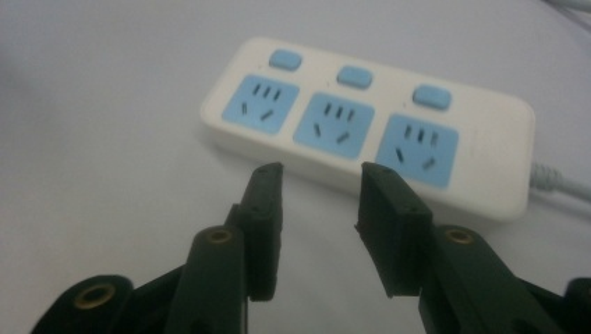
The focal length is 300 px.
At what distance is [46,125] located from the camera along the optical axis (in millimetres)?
209

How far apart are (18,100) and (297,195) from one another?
22.0 centimetres

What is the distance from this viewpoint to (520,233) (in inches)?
6.10

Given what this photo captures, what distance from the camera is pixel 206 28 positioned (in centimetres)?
24.2

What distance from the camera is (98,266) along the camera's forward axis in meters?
0.163

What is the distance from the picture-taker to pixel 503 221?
132 mm

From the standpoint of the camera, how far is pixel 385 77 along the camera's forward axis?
0.169 metres

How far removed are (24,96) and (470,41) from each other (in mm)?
329

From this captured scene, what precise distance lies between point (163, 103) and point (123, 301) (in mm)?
181

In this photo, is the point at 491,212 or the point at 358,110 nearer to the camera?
the point at 491,212

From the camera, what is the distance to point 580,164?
6.68 inches

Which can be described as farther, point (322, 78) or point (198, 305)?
point (322, 78)

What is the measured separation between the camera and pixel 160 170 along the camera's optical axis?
0.187 metres

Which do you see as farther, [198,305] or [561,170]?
[561,170]

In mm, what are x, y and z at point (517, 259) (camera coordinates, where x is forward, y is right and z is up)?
(150, 111, -46)

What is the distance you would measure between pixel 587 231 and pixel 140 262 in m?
0.233

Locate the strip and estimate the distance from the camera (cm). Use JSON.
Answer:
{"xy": [361, 121], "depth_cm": 15.7}

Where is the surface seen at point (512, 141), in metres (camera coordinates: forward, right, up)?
(0.146, 0.105, 0.012)
